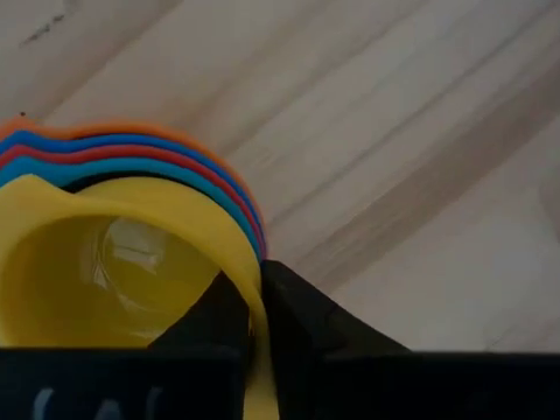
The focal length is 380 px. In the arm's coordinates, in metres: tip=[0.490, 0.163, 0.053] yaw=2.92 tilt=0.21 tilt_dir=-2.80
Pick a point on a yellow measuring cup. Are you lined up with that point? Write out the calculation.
Yellow measuring cup: pixel (117, 257)
Spot straight below the gripper: (224, 226)
Error right in the picture ≈ -0.042 m
Error up in the picture ≈ 0.001 m
Picture right, in the arm's axes = (cos(yaw), sin(yaw)) = (cos(2.92), sin(2.92)) = (-0.976, 0.220)
Picture up, in the arm's axes = (-sin(yaw), cos(yaw)) = (-0.220, -0.976)
Move = error right × picture right + error up × picture up = -0.042 × (-0.976, 0.220) + 0.001 × (-0.220, -0.976) = (0.041, -0.010) m
Goal = tip + move = (0.490, 0.163) + (0.041, -0.010) = (0.531, 0.153) m
Length of the move = √(0.041² + (-0.010)²) = 0.042 m
Lined up (within 0.02 m)? 0.042 ≥ 0.02, so no
